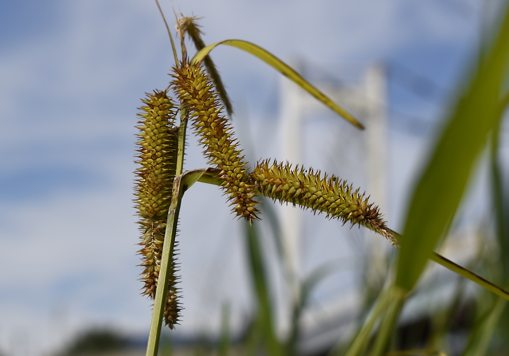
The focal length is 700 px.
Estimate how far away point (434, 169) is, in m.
0.122
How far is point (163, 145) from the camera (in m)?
0.158
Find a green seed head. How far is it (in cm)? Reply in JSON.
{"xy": [157, 188], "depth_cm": 15.9}
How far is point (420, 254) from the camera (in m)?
0.127
